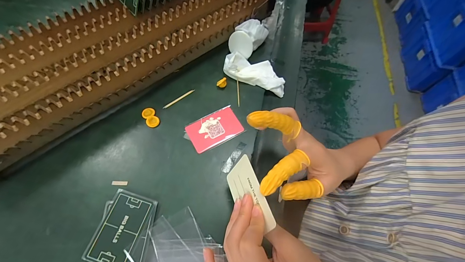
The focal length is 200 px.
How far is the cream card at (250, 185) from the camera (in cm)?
23.3
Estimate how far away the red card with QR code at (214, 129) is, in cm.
34.2
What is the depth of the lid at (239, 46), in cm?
39.0
